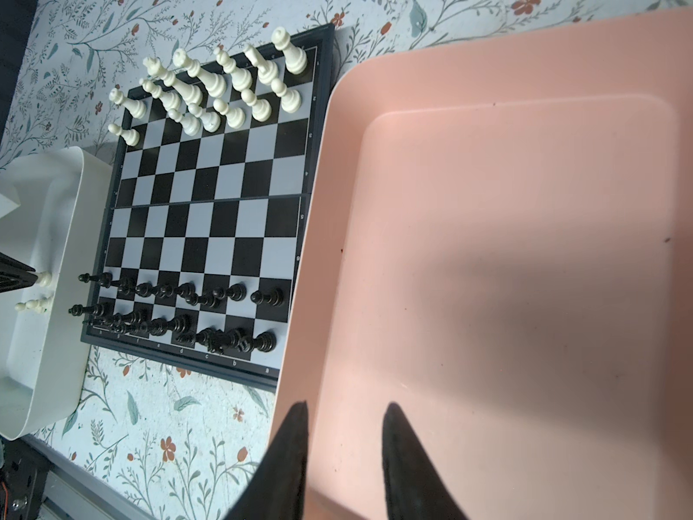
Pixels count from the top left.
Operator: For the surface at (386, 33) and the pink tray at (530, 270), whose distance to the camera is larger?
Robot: The surface at (386, 33).
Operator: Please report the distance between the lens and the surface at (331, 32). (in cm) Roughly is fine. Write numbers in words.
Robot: Twenty-one centimetres.
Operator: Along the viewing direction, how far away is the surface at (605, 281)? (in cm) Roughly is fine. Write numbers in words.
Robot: Fifteen centimetres.
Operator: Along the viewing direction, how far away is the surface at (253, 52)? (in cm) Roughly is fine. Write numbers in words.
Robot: Twenty-one centimetres.
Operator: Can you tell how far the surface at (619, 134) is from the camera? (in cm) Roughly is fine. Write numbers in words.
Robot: Fifteen centimetres.
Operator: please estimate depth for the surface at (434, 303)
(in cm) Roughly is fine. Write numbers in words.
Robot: Eighteen centimetres.
